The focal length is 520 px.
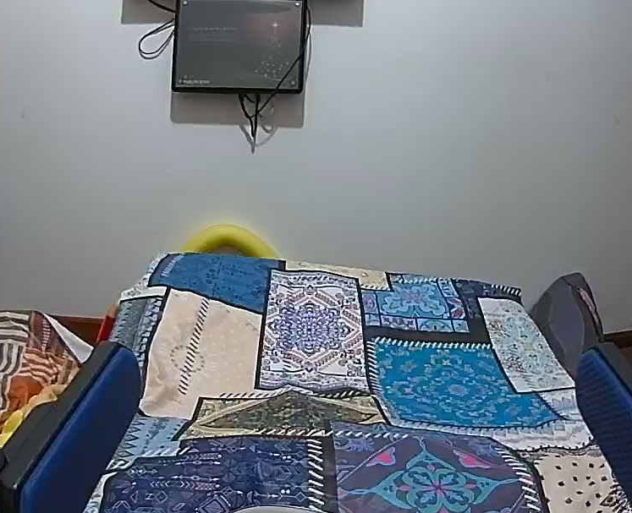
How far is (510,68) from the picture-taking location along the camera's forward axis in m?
1.549

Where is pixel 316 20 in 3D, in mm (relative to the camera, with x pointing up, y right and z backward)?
(718, -8, -1475)

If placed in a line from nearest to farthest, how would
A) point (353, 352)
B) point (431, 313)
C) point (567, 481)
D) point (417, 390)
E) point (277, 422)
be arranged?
point (567, 481)
point (277, 422)
point (417, 390)
point (353, 352)
point (431, 313)

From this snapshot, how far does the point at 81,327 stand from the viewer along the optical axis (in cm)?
105.0

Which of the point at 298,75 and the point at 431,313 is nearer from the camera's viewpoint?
the point at 431,313

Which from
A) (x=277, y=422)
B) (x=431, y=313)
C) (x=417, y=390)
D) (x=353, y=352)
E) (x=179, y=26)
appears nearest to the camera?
(x=277, y=422)

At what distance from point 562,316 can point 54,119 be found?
1.806 metres

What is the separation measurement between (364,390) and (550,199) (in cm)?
127.2

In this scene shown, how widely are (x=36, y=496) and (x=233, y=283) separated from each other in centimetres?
86.7

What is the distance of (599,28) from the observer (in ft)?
4.997

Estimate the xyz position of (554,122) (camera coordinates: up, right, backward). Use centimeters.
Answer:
(45.2, 81.9, -160.9)

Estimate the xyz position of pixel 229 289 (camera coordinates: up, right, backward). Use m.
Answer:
(-0.059, -0.153, -0.912)

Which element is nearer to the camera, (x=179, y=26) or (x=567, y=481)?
(x=567, y=481)

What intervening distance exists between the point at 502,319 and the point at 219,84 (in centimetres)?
102.0

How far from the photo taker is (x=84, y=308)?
1679mm

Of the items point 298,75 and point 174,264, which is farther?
point 298,75

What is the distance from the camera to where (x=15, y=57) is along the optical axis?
1.426 metres

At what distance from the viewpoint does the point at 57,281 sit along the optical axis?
1.644 meters

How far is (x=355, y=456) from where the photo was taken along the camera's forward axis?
1.577 ft

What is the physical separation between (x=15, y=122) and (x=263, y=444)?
4.938 ft

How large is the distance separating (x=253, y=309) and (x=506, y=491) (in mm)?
551

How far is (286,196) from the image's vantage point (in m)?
1.625

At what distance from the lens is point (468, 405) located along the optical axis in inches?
28.14
